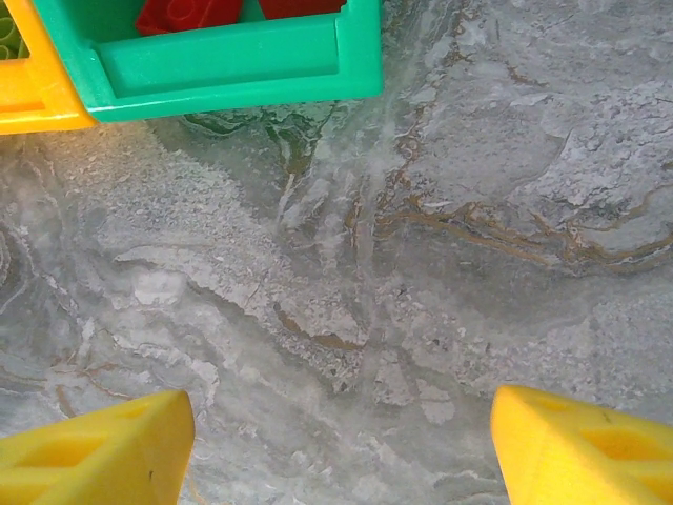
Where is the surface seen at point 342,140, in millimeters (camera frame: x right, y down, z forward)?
(2, -49, 180)

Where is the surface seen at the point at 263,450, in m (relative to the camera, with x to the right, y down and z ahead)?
(-0.029, 0.076, 0.156)

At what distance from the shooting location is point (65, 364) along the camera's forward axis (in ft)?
0.59

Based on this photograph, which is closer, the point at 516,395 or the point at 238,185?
the point at 516,395

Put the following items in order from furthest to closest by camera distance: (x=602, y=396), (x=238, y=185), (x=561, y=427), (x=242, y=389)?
(x=238, y=185) → (x=242, y=389) → (x=602, y=396) → (x=561, y=427)

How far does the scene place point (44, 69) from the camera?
15.8 centimetres

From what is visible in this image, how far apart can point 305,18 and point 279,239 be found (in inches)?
3.30

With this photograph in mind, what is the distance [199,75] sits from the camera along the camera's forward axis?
6.12 inches

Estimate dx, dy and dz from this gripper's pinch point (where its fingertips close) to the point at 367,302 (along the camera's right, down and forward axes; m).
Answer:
(0.011, -0.016, 0.068)

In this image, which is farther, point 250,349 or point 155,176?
point 155,176

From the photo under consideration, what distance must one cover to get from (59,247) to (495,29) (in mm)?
224

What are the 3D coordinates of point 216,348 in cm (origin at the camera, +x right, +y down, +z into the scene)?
(-5.0, 3.9, 16.9)

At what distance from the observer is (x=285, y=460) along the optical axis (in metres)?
0.15

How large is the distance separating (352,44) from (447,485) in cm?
15.7

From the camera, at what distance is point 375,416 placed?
152 millimetres

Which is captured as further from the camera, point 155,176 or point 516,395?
point 155,176

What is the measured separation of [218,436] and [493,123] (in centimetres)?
16.8

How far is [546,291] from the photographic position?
0.15 metres

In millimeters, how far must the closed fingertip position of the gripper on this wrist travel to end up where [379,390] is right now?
64

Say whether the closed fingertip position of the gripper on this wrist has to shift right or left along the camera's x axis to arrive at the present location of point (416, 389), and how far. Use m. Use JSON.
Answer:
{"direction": "right", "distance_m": 0.028}

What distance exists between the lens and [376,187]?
0.17 m

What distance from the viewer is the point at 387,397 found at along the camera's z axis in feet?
0.50

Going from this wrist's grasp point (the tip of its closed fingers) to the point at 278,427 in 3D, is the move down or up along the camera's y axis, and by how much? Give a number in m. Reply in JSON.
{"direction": "down", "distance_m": 0.032}

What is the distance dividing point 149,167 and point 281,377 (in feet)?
0.38

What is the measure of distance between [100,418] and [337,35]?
0.13m

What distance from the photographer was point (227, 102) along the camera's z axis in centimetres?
16.1

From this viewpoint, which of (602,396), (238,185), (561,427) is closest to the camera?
(561,427)
